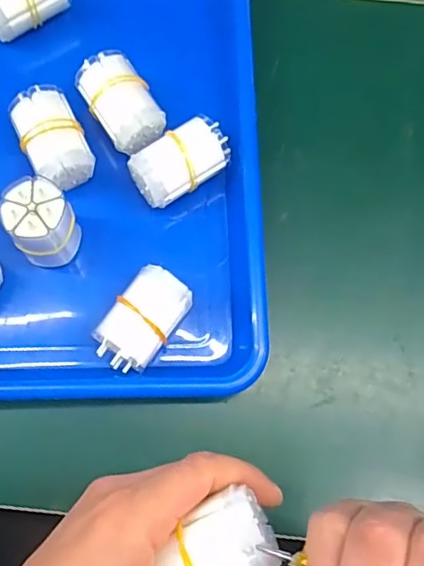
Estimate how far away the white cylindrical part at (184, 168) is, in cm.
37.0
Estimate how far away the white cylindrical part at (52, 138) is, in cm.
37.0
